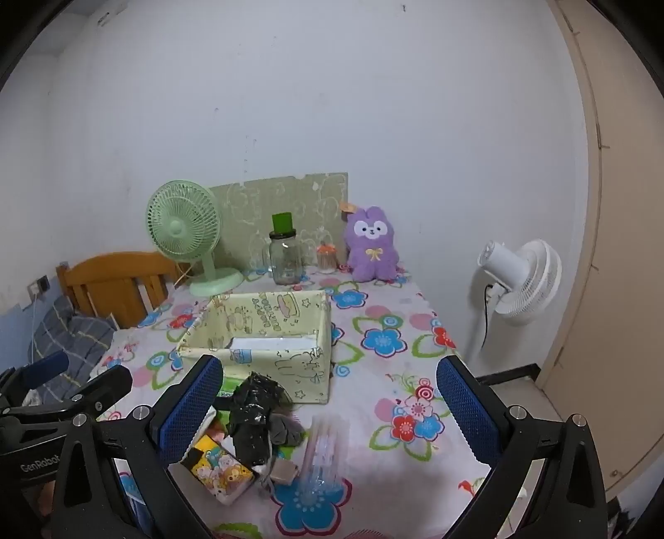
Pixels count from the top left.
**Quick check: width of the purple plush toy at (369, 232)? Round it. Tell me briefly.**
About 12 cm.

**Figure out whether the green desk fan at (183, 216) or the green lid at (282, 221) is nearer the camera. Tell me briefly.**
The nearer one is the green desk fan.

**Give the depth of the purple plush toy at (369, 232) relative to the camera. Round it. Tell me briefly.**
66 cm.

